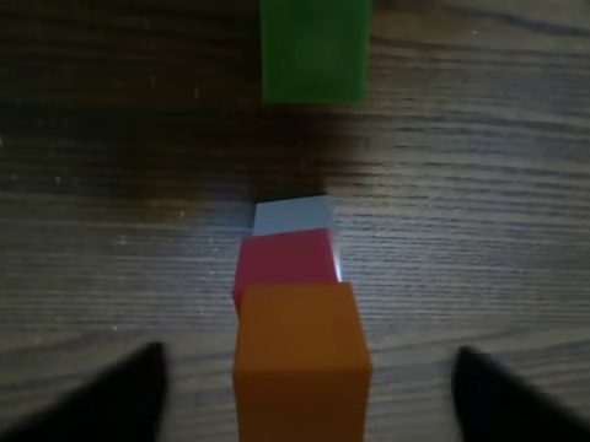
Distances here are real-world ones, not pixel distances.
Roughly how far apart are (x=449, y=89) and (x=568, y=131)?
47 millimetres

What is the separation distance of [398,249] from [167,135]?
0.306 feet

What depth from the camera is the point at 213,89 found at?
0.125 m

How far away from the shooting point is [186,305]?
0.161 m

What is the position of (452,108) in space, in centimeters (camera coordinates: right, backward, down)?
(5.2, -13.0, -3.7)

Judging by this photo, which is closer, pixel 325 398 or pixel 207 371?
pixel 325 398

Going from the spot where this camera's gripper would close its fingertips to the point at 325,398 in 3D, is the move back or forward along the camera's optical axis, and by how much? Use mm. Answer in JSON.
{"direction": "back", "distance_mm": 19}

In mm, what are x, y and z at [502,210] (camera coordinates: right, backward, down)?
(78, -148, -4)

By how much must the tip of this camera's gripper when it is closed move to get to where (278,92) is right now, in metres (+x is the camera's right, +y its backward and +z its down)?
(-0.007, -0.003, -0.068)

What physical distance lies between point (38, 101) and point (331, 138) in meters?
0.093

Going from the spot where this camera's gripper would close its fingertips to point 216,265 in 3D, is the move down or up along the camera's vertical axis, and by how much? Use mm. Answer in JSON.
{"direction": "up", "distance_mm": 19}

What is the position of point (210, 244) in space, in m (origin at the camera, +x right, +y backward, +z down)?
(-0.031, -0.149, 0.009)

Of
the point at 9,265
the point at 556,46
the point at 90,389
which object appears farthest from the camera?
the point at 9,265

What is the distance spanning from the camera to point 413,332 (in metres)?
0.172

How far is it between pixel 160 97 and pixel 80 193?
0.045 meters

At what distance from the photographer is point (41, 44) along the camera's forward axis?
11.8 centimetres

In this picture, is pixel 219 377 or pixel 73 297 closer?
pixel 73 297

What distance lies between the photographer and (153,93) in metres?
0.125

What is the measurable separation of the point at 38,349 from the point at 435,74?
0.188 metres

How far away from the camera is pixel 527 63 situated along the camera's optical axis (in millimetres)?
125

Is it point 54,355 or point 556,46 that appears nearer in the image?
point 556,46

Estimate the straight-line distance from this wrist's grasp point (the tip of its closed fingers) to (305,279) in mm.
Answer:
22

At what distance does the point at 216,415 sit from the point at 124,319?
2.66 inches

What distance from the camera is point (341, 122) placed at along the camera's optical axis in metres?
0.131

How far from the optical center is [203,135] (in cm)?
13.1

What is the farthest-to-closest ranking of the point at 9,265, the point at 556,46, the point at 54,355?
the point at 54,355, the point at 9,265, the point at 556,46

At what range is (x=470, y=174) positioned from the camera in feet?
0.462
